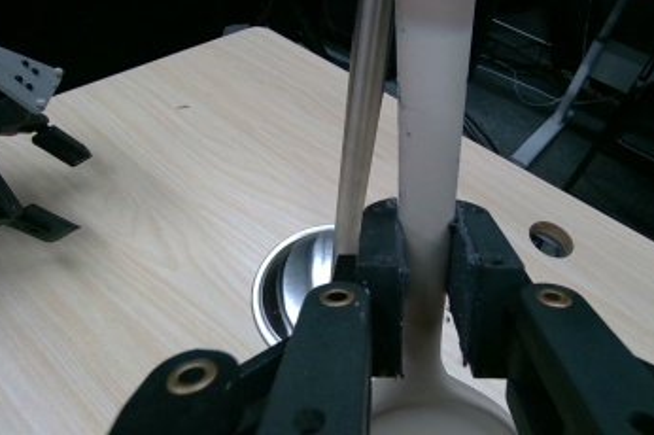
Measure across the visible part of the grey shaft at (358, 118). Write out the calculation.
Real size ≈ 1.7 cm
Edges: (347, 117), (377, 120)
Size in pixels = √((377 − 347)² + (120 − 117)²) = 30 px
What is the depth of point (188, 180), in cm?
42.5
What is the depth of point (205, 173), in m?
0.436
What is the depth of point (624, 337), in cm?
37.6
